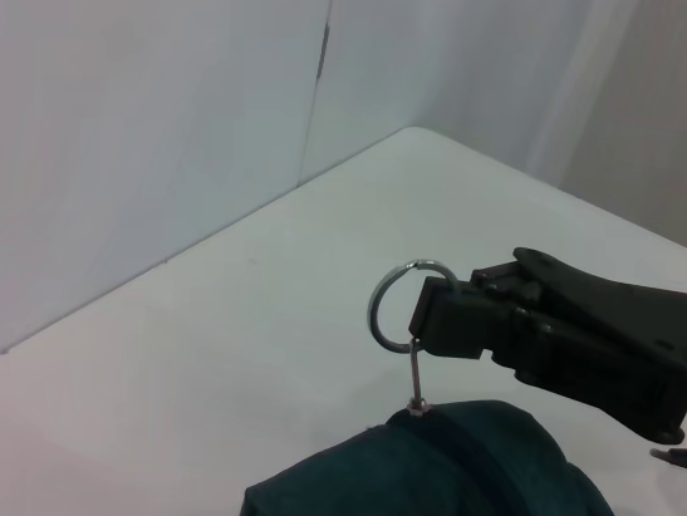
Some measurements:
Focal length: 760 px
**Question:** How far is the white wall @ (151, 119) to point (438, 362)? Round it. Reply in plain English.
**Answer:** A straight line from the white wall @ (151, 119) to point (438, 362) would be 26 centimetres long.

**Question:** Report the depth value at the white wall @ (151, 119). Round it. Reply in plain English.
**Answer:** Seen from the camera, the white wall @ (151, 119) lies at a depth of 47 centimetres.

**Question:** Check whether point (221, 423) lies at a greater depth than point (229, 317).
**Answer:** No.

**Question:** What's the camera's distance to point (123, 19)? Round it. Reply in plain English.
**Answer:** Point (123, 19) has a depth from the camera of 41 centimetres.

**Question:** Estimate the camera's range to point (438, 362). Round it. Reply in plain English.
**Answer:** Judging by eye, point (438, 362) is 54 centimetres from the camera.

**Question:** Estimate depth: point (171, 386). Round it. Reply in plain English.
**Answer:** From the viewpoint of this photo, point (171, 386) is 47 centimetres away.

**Question:** In this image, is point (482, 8) over 60 centimetres away from the camera?
**Answer:** Yes.

**Question:** Say the depth of point (129, 108). Round it. Reply in plain English.
**Answer:** From where the picture was taken, point (129, 108) is about 45 centimetres away.

